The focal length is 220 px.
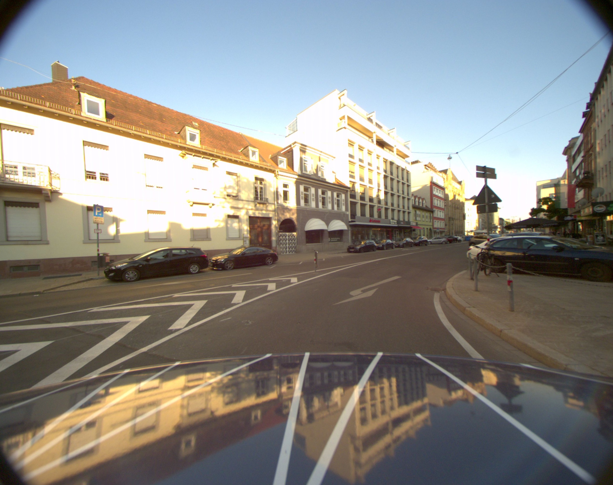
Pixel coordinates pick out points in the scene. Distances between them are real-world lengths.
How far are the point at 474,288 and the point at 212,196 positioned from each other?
53.4 ft

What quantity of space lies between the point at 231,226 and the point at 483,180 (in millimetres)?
16393

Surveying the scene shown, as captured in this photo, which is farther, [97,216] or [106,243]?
[106,243]

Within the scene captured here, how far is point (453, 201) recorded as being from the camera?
7264 cm

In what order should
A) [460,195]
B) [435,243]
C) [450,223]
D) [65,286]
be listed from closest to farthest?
[65,286]
[435,243]
[450,223]
[460,195]

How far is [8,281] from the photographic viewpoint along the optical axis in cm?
1011

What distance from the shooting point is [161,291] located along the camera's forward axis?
26.4 feet

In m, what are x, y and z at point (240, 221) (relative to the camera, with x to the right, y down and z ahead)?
(-5.72, -2.00, 18.43)

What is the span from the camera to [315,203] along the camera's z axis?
2487 cm

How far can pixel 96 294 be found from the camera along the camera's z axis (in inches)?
315

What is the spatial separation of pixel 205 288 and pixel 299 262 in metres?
9.15

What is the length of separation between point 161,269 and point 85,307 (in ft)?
14.2

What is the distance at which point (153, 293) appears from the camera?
7.83 m

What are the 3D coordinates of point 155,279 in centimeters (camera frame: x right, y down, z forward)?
(-792, 177, 1119)

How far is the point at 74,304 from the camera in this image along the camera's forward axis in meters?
6.65

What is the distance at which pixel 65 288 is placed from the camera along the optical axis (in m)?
8.91

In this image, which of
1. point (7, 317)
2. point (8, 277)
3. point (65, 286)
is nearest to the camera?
point (7, 317)

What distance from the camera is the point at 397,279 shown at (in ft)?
29.8

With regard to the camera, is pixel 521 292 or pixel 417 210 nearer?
pixel 521 292

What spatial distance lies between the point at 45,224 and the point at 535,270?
21498mm

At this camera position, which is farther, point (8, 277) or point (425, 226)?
point (425, 226)

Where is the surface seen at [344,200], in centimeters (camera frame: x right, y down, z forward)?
(494, -599, 2893)

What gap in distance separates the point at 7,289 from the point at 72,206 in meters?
4.71
